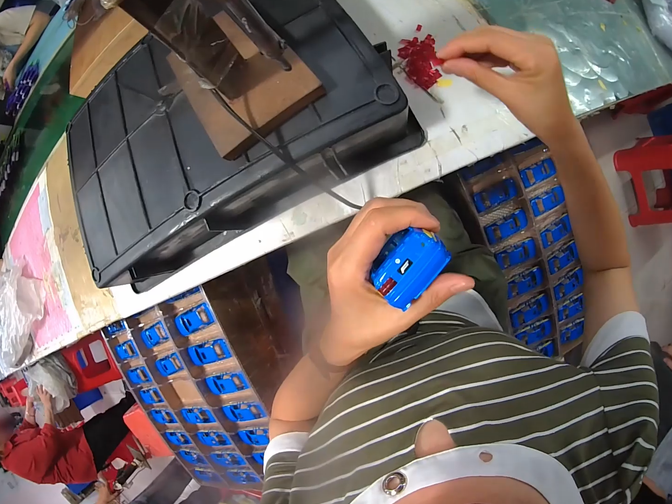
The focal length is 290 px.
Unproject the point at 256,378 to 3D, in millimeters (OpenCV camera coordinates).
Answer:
(-164, 266, 543)

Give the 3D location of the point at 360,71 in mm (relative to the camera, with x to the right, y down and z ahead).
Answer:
(23, -148, 201)

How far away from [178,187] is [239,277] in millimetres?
422

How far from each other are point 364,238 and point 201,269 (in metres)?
0.268

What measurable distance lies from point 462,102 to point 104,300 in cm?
64.2

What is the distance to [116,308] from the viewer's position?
391mm

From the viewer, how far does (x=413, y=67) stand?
27.0 centimetres

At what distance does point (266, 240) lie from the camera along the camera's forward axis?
325 mm

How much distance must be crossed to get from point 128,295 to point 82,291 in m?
0.174

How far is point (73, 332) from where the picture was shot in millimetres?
443

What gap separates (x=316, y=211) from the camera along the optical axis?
31.1cm

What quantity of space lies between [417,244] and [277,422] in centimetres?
30.3

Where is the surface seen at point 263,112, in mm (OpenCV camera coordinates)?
(-56, -110, 201)

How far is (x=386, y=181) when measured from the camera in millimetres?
295

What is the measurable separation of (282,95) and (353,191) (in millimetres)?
133

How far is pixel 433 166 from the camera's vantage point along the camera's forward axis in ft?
0.940

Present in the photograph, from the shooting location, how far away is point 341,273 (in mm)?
180

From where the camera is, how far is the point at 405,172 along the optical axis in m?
0.291
